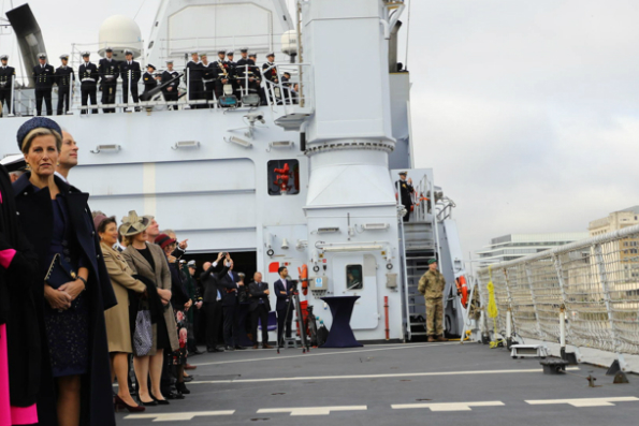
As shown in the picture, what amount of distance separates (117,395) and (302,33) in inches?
501

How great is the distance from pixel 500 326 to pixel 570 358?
4.65 meters

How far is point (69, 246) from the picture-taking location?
13.3 ft

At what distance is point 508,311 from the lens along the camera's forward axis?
43.0ft

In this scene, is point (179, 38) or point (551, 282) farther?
point (179, 38)

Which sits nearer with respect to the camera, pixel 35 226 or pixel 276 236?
pixel 35 226

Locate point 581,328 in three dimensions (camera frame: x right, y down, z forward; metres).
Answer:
(2.89, 1.28, 10.18)

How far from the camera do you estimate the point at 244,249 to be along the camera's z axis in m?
18.6

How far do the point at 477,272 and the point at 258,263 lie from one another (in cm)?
451

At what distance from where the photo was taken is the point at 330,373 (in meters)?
9.80

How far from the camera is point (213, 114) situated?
18.7 m

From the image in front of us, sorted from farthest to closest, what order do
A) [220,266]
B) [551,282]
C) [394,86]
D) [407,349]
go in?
[394,86], [220,266], [407,349], [551,282]

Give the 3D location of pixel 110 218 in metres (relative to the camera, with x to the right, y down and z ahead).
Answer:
(-1.57, 0.04, 6.75)

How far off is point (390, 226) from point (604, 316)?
331 inches

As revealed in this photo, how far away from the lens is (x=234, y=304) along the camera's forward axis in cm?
1752

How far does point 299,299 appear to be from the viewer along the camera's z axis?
1618 cm

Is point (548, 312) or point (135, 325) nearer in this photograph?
point (135, 325)

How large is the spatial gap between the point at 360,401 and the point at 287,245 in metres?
11.4

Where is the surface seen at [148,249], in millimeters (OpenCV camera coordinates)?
(-1427, 305, 7548)

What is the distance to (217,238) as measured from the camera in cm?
1854

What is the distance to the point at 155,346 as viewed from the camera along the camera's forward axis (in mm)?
7611

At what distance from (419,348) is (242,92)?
7343mm

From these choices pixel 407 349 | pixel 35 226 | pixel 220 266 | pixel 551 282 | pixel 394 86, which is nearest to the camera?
pixel 35 226
